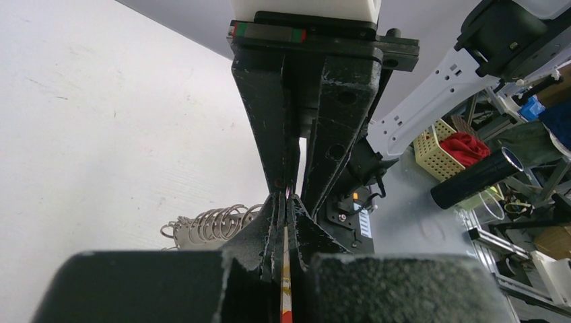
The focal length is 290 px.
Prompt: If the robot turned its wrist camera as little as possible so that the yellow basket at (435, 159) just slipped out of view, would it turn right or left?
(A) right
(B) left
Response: (B)

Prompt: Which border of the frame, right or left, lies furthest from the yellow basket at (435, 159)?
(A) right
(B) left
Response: (B)

